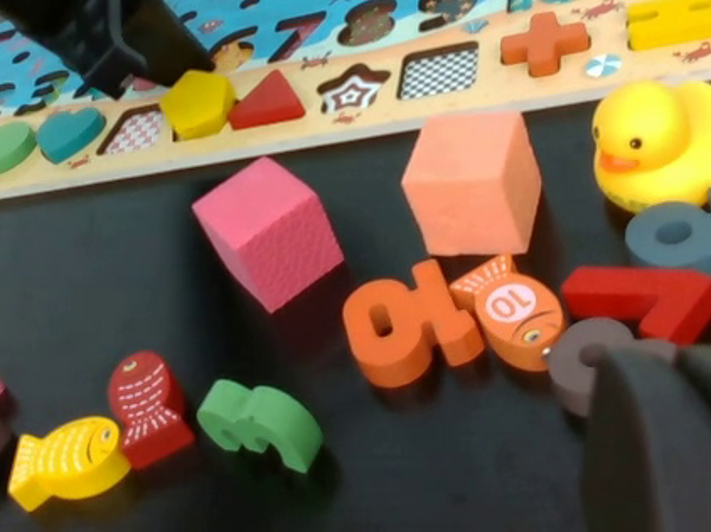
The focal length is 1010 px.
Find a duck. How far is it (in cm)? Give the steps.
Location: (669, 140)
Endpoints: (665, 84), (673, 200)
Apparent size = sqrt((673 - 665)**2 + (200 - 84)**2) = 116 px
Physical size ~ 3.2 cm
Distance from the camera = focal length * physical size / apparent size = 1010 * 3.2 / 116 = 27.9 cm
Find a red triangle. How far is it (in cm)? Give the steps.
Location: (272, 103)
Endpoints: (235, 128), (292, 90)
Apparent size = sqrt((292 - 235)**2 + (128 - 90)**2) = 69 px
Physical size ~ 2.7 cm
Distance from the camera = focal length * physical size / apparent size = 1010 * 2.7 / 69 = 39.5 cm
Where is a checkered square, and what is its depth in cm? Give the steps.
Location: (440, 73)
Endpoints: (403, 79), (475, 65)
Apparent size = sqrt((475 - 403)**2 + (79 - 65)**2) = 73 px
Physical size ~ 2.7 cm
Distance from the camera = focal length * physical size / apparent size = 1010 * 2.7 / 73 = 37.4 cm
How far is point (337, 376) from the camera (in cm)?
29.3
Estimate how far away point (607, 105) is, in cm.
28.5
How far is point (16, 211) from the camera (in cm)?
42.3
